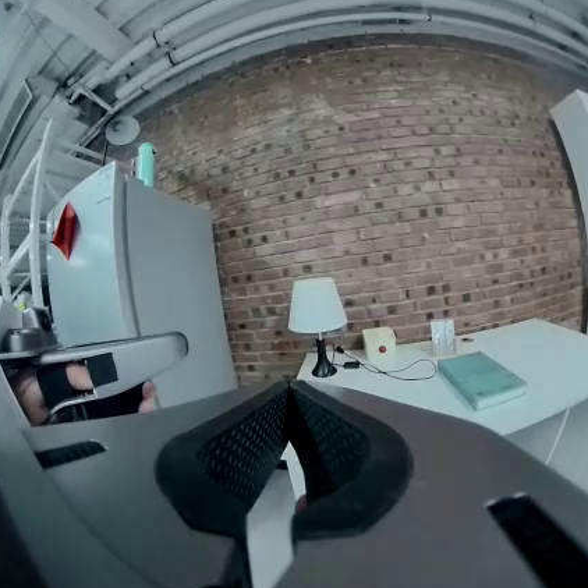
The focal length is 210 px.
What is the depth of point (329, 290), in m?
0.675
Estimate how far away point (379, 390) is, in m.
0.561
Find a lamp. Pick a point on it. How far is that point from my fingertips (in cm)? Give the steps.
Where the fingertips would meet: at (283, 373), depth ~ 10.7 cm
Lamp: at (315, 312), depth ~ 65.0 cm
Ahead = object depth - fingertip depth = 65.0 - 10.7 = 54.3 cm
Right of the fingertips ~ 6.7 cm
Down from the fingertips ~ 6.7 cm
Total distance = sqrt(ahead**2 + right**2 + down**2) = sqrt(54.3**2 + 6.7**2 + 6.7**2) = 55.1 cm
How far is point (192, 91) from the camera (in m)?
0.968
